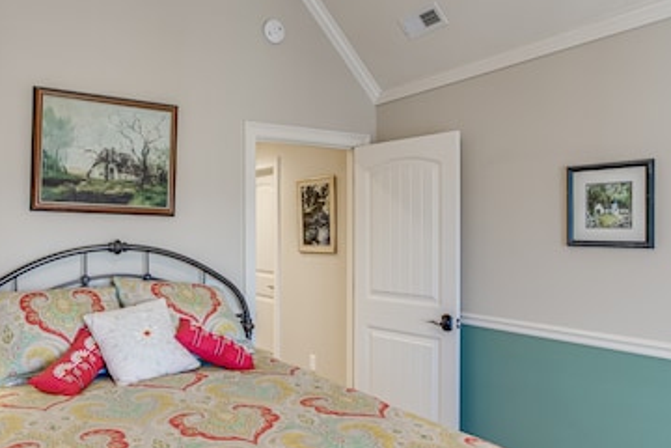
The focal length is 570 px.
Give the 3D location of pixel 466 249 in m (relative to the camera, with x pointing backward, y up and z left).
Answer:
(-3.64, -0.15, -0.77)

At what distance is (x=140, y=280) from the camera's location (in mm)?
2918

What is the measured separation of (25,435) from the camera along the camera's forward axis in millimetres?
1651

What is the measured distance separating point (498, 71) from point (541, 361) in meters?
1.62

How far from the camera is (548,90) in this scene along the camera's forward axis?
10.5 ft

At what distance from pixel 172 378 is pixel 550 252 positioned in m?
2.05

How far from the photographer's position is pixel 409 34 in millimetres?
3638

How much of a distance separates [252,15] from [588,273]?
2430mm

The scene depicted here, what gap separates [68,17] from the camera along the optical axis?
9.48ft

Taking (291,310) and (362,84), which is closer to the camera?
(362,84)

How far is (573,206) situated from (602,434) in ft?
3.65

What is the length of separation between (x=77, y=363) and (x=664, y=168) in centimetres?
268

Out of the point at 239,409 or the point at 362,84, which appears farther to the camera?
the point at 362,84

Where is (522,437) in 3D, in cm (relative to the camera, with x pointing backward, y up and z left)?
(-333, -117, -100)

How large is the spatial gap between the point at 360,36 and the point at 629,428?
269cm

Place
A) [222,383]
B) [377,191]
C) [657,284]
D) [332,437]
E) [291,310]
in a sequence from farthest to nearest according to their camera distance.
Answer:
1. [291,310]
2. [377,191]
3. [657,284]
4. [222,383]
5. [332,437]

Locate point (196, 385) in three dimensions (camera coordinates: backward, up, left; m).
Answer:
(-2.28, -0.66, 0.57)

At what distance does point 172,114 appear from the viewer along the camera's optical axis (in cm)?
322

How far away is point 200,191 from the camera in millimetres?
3370

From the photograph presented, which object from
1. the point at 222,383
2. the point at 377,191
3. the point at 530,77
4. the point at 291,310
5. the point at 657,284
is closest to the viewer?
the point at 222,383

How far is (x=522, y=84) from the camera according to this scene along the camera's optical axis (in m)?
3.33

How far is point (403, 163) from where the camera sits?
375 centimetres

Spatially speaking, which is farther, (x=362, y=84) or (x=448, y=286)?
(x=362, y=84)
